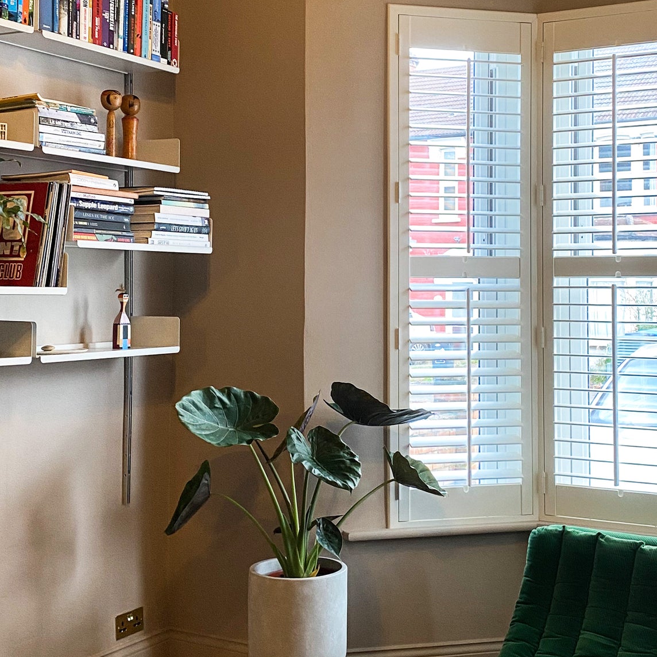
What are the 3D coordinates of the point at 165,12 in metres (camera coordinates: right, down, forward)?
(-0.54, -1.06, 3.32)

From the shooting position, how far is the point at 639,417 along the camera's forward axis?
3233 mm

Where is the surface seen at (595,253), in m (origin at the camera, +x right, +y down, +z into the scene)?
(0.91, -0.25, 3.29)

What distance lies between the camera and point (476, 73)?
11.0 ft

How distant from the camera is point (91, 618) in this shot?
3.37 m

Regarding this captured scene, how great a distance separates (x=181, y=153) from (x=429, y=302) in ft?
3.42

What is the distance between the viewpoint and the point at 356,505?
3132mm

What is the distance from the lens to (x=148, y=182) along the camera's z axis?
354cm

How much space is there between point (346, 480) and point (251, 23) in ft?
5.26

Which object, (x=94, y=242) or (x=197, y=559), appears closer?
(x=94, y=242)

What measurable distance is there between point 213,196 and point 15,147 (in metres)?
0.84

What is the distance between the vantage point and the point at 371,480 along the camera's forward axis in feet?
10.9

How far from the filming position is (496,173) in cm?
337

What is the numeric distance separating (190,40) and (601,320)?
5.75 feet

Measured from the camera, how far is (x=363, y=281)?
3.33 metres

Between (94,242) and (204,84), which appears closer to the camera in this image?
(94,242)

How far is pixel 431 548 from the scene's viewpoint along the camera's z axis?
337cm

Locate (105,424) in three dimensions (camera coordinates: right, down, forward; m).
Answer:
(-0.74, 0.32, 3.41)

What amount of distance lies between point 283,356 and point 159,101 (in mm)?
1020

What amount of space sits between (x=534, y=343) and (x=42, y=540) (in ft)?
5.69
